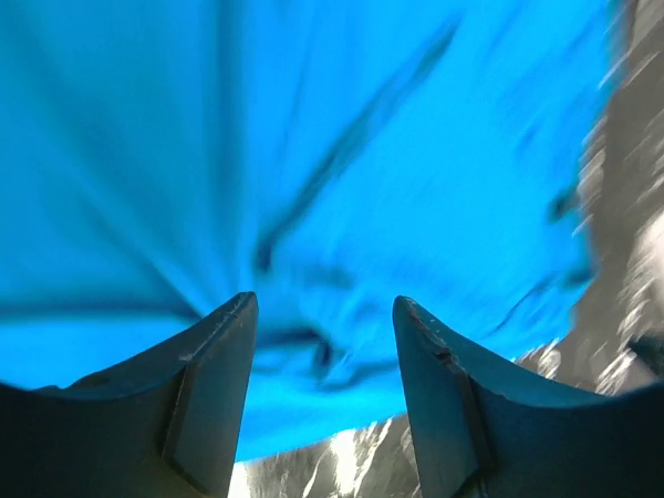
What's the camera depth reading for the point at (312, 443), in mm?

256 mm

Could you estimate how far the point at (588, 282) is from the camera, in mm?

348 mm

Is the point at (446, 122) at less than 400 mm from the camera? Write 1 for yes and 0 for no.

1

Depth reading at the point at (559, 259), in mm?

312 mm

